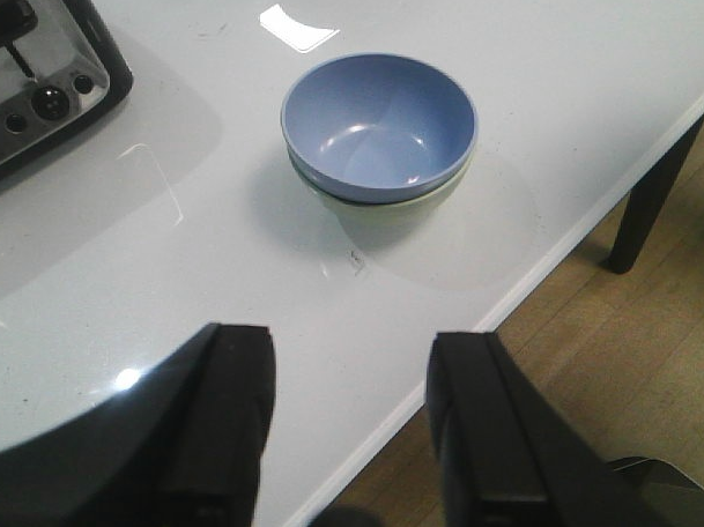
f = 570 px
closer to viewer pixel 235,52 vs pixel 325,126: pixel 325,126
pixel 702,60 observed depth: 47.4cm
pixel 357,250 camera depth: 41.0cm
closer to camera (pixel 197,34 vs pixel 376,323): pixel 376,323
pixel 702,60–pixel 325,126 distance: 32.7cm
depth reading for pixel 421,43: 51.7cm
